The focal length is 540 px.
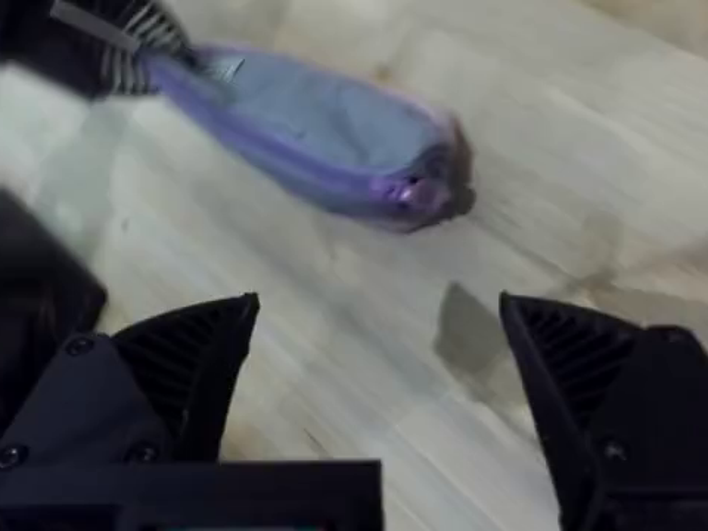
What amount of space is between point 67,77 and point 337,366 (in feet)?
0.827

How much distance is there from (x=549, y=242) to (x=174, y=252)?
1.010 ft

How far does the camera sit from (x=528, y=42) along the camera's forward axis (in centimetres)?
30.9

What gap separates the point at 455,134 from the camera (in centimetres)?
33.5

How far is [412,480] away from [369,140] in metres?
0.227

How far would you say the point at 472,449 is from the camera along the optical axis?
1.116 feet

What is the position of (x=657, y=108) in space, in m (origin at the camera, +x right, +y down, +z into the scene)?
(0.161, -0.083, 0.278)

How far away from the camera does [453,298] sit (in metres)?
0.341

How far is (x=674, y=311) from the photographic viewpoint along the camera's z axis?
0.280 meters

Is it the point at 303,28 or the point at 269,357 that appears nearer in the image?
the point at 303,28

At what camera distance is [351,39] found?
0.368 m

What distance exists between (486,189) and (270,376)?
217mm

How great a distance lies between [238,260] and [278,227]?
0.047m

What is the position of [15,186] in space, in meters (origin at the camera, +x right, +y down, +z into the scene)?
(-0.354, -0.083, 0.577)

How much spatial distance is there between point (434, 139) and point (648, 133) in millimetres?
114

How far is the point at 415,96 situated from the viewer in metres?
0.347

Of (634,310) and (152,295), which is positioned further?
(152,295)

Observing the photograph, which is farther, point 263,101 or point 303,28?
point 303,28

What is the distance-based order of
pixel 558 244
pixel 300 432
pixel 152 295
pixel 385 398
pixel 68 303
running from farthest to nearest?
pixel 68 303 > pixel 152 295 > pixel 300 432 > pixel 385 398 > pixel 558 244

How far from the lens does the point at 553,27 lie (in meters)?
0.302

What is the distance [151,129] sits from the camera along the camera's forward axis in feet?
1.545

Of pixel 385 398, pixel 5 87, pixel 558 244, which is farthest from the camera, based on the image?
pixel 5 87

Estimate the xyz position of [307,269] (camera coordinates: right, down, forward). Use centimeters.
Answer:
(-3.4, 0.3, 39.8)
